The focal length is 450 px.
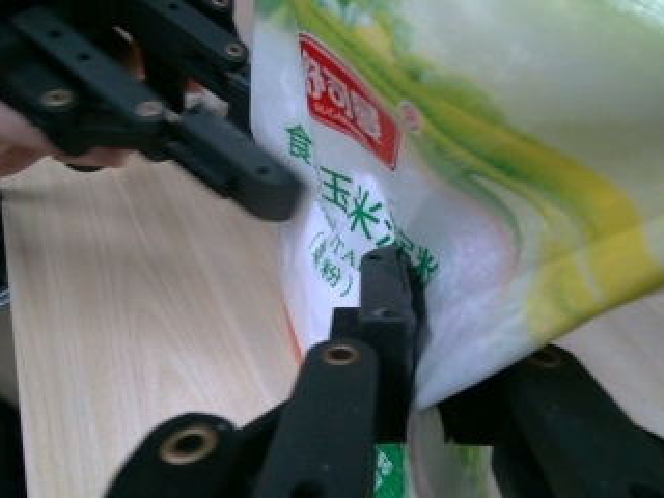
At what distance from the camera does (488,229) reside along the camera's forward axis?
0.071 metres

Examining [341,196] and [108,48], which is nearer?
[341,196]

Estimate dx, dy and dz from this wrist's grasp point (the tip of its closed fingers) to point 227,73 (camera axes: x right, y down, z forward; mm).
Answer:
(-53, -66, 44)

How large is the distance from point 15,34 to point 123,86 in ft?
0.112

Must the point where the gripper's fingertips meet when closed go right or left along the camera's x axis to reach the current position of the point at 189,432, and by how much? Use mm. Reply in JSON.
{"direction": "left", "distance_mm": 36}

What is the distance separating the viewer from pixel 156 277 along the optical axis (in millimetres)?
266

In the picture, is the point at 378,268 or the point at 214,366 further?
the point at 214,366

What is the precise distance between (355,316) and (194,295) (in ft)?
0.600

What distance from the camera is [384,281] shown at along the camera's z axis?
3.37 inches

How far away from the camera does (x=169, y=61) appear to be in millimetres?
164

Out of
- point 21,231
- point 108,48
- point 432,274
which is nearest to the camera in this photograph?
point 432,274

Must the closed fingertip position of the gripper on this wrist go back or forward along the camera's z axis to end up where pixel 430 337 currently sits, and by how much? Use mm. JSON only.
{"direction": "back", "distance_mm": 34}

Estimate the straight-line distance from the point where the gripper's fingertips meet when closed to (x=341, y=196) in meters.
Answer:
0.025

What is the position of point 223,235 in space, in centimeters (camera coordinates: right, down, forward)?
(-6.4, -0.8, 27.3)

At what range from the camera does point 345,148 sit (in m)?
0.102

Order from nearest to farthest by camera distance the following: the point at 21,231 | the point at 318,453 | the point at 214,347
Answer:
1. the point at 318,453
2. the point at 214,347
3. the point at 21,231

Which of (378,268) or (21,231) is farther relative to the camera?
(21,231)

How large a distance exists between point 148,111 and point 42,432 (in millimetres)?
179

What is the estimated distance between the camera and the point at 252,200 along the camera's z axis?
135 mm

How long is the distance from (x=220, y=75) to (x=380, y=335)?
12.2 cm

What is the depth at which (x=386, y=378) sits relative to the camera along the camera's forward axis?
7.5 centimetres

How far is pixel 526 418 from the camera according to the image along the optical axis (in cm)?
5.9

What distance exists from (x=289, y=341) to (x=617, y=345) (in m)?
0.144

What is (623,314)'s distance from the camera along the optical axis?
0.603 ft

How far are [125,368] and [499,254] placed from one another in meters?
0.217

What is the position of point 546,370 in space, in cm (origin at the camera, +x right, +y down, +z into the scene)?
(3.2, 1.8, 6.4)

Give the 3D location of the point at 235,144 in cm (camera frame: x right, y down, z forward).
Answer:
(-2.7, -3.0, 13.2)
